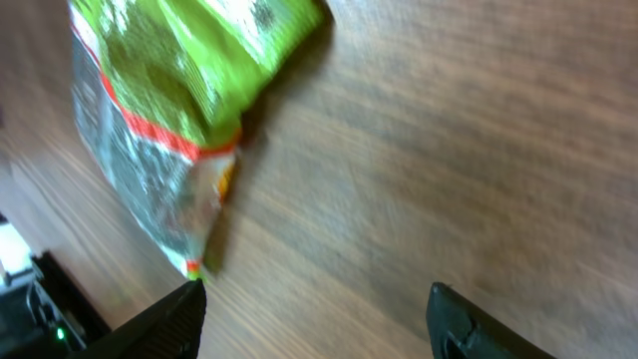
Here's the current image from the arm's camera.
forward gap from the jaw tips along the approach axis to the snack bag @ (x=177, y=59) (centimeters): 5.3
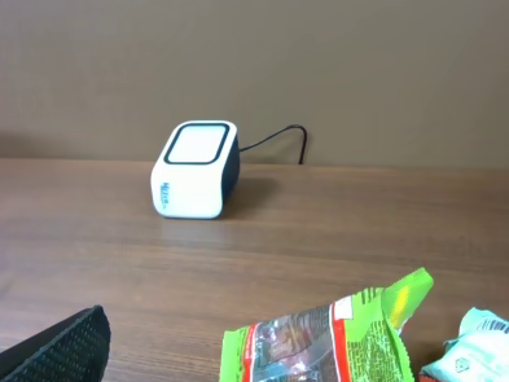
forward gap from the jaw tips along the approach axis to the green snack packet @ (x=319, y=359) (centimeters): 15.2
